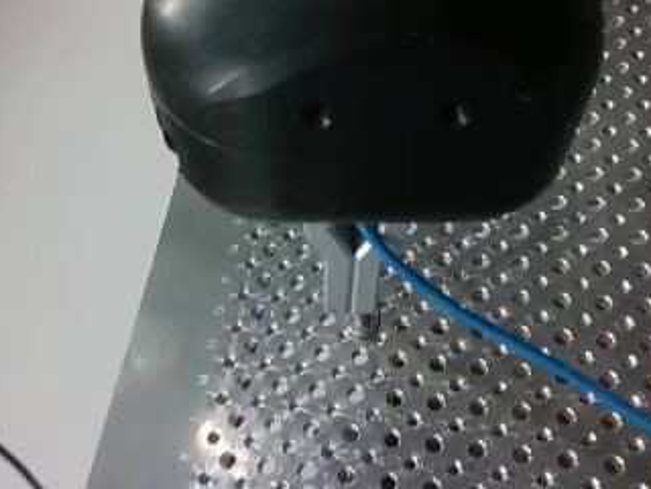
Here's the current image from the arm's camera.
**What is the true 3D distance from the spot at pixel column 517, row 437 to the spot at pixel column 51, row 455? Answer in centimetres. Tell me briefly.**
I'd say 24.6 centimetres.

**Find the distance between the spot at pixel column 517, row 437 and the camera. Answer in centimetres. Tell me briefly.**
I'd say 29.4 centimetres.

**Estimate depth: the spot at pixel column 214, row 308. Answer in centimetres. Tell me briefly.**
34.9 centimetres, roughly.

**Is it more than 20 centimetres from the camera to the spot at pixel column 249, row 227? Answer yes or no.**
Yes

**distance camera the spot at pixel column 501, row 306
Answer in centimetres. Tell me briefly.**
Approximately 32.7 centimetres.

